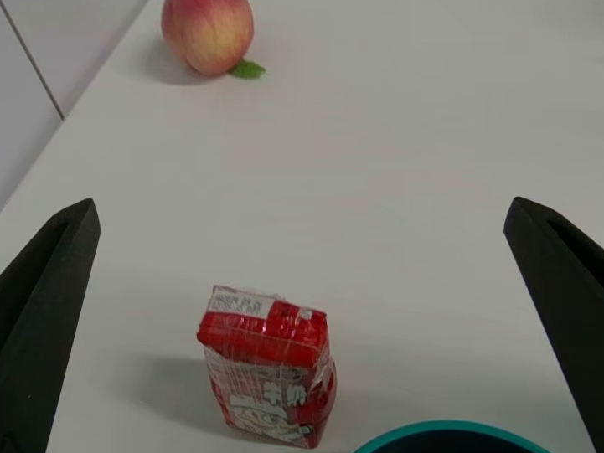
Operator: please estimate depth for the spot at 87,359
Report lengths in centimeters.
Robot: approx. 30.1 centimeters
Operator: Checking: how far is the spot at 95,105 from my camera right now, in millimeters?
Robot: approx. 450 millimeters
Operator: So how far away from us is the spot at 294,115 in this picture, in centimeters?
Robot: approx. 41.4 centimeters
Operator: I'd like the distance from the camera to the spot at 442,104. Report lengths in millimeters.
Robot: approx. 405 millimeters
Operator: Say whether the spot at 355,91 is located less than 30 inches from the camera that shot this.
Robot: yes
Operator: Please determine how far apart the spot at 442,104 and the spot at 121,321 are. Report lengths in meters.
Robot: approx. 0.272 meters
